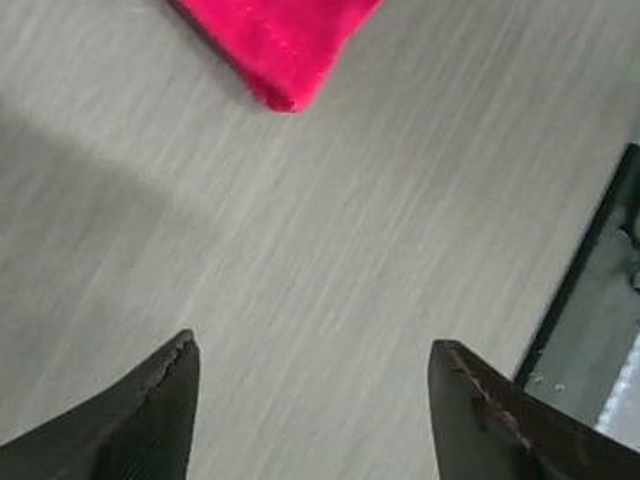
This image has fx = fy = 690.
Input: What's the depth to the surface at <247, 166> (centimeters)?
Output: Depth: 19.3cm.
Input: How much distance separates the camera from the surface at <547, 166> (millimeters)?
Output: 311mm, roughly.
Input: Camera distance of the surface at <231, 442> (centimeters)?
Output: Its depth is about 22.0cm.
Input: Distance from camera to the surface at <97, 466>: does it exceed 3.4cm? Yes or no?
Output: yes
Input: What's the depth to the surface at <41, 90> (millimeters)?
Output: About 149mm from the camera.
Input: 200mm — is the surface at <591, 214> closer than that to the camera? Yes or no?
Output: no
